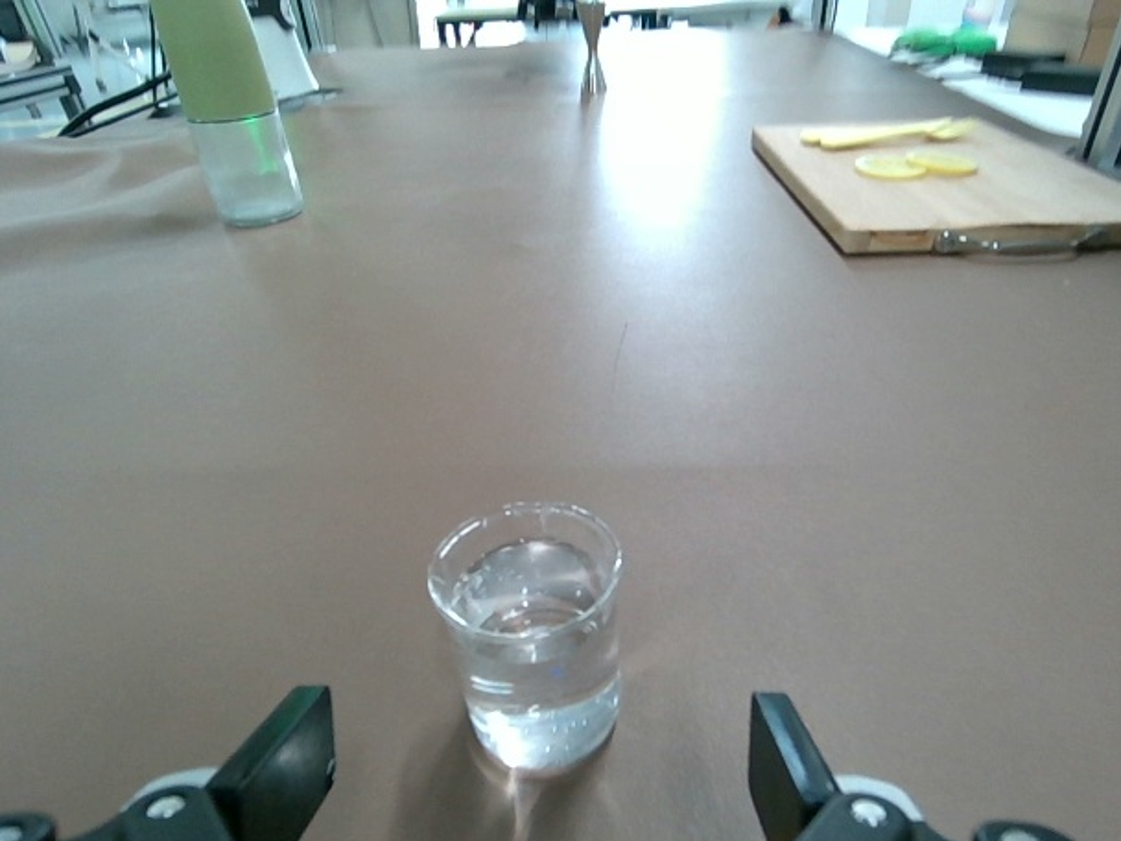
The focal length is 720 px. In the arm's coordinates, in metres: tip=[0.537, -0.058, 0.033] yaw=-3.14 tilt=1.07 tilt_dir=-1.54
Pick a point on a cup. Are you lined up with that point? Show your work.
Cup: pixel (522, 580)
Spot straight below the gripper: (562, 798)
Error right in the picture ≈ -0.008 m
Error up in the picture ≈ 0.041 m
Picture right, in the arm's axes = (cos(yaw), sin(yaw)) = (cos(-3.14), sin(-3.14)) = (-1.000, -0.002)
Picture up, in the arm's axes = (-sin(yaw), cos(yaw)) = (0.002, -1.000)
Move = error right × picture right + error up × picture up = -0.008 × (-1.000, -0.002) + 0.041 × (0.002, -1.000) = (0.008, -0.041) m
Goal = tip + move = (0.537, -0.058) + (0.008, -0.041) = (0.545, -0.099) m
Distance to move = √(0.008² + (-0.041)²) = 0.042 m
Lined up (within 0.02 m)? 0.042 ≥ 0.02, so no
